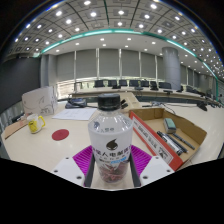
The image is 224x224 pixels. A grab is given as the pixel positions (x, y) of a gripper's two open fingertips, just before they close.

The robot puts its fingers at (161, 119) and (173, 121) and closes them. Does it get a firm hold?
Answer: No

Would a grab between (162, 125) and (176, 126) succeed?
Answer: Yes

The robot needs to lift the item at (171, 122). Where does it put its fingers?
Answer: [[161, 122], [177, 127]]

